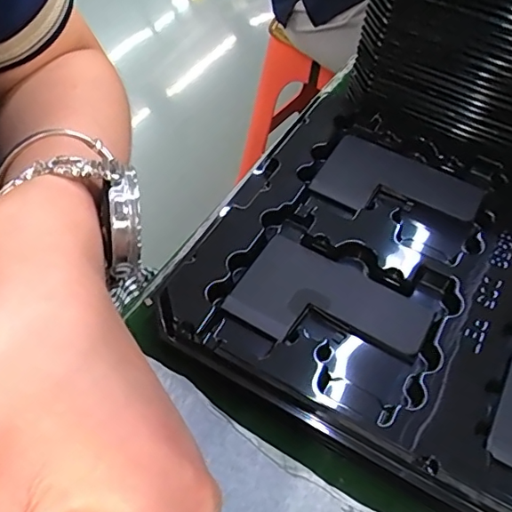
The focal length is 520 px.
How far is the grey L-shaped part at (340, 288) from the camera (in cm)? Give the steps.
Edges: (245, 272), (419, 350)
True size ≈ 9.8 cm
Apparent size = √((419 - 245)² + (350 - 272)²) = 191 px
Depth = focal length × true size / apparent size = 520 × 9.8 / 191 = 26.7 cm
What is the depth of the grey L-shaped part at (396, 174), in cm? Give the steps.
Edges: (326, 160), (471, 220)
True size ≈ 9.7 cm
Apparent size = √((471 - 326)² + (220 - 160)²) = 157 px
Depth = focal length × true size / apparent size = 520 × 9.7 / 157 = 32.1 cm
